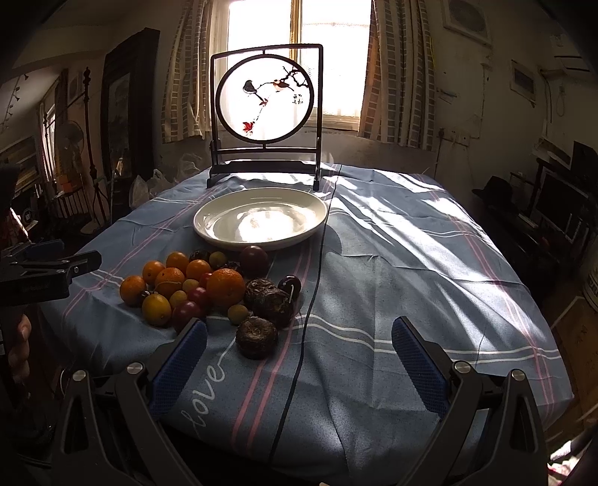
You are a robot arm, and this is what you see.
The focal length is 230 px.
The brown wrinkled fruit @ (256, 337) lies at a distance from the plate @ (262, 217) of about 30cm.
Between the brown wrinkled fruit and the plate, the lens is nearest to the brown wrinkled fruit.
A gripper closing on the brown wrinkled fruit needs an opening of about 4cm.
